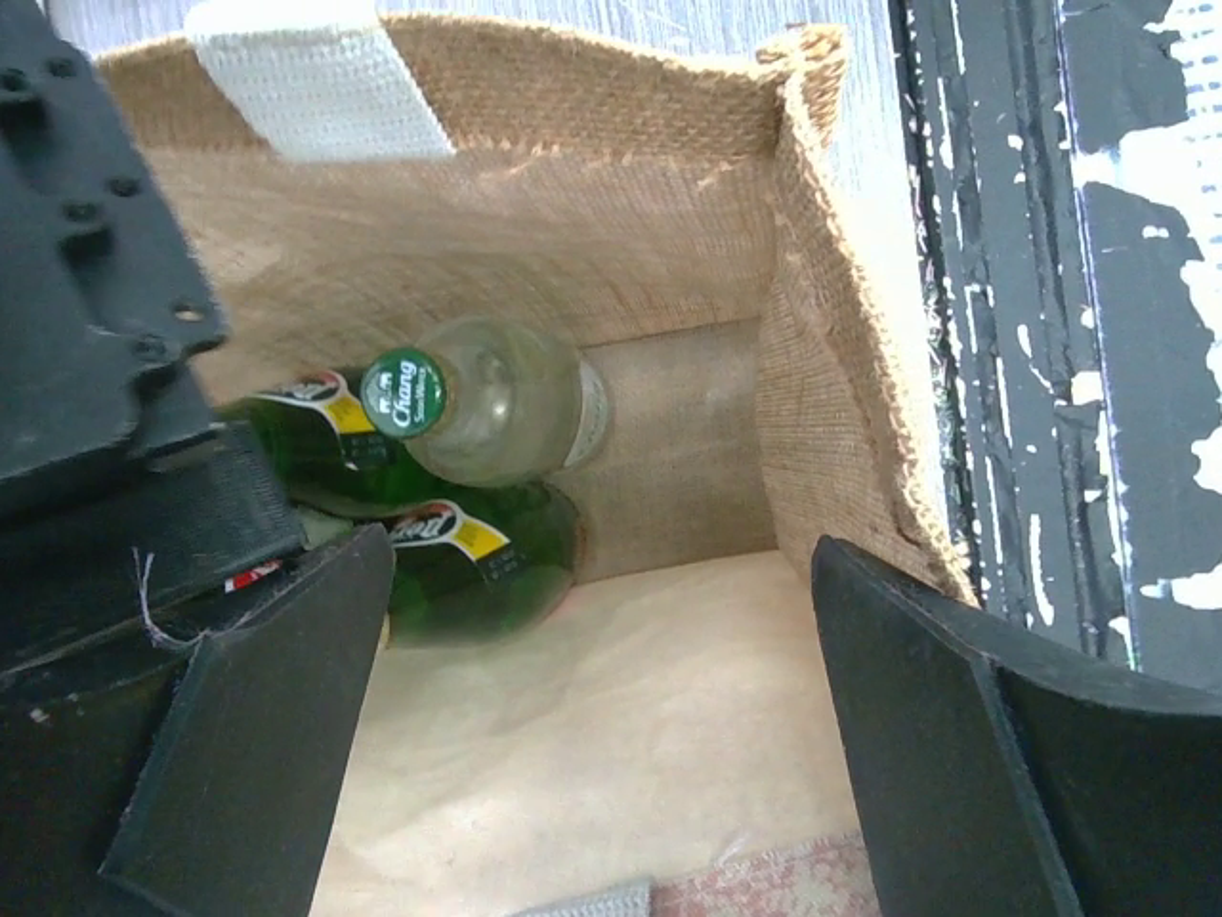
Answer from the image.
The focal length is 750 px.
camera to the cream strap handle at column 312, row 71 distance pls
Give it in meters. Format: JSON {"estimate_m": 0.138}
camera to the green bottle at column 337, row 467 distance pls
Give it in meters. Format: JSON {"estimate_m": 0.271}
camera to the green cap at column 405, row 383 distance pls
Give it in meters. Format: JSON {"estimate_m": 0.213}
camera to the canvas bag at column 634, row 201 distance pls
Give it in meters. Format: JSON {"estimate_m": 0.173}
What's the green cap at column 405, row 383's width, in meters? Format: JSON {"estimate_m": 0.025}
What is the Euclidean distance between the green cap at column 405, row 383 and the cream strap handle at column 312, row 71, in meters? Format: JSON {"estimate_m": 0.090}
